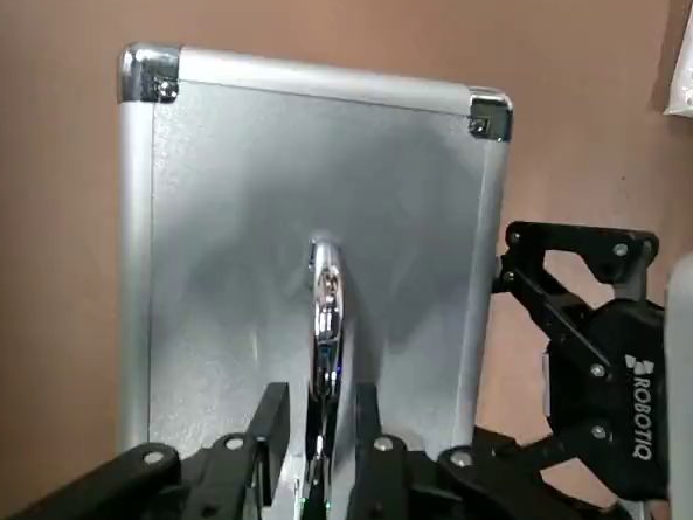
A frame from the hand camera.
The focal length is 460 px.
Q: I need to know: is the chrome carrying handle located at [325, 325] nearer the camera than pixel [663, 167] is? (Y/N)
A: Y
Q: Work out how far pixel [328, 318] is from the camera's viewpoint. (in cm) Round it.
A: 14cm
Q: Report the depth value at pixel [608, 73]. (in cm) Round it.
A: 36cm
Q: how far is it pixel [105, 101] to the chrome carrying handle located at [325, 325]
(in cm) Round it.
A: 26cm
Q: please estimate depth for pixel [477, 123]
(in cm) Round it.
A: 19cm
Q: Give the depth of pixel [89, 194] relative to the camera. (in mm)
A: 308mm
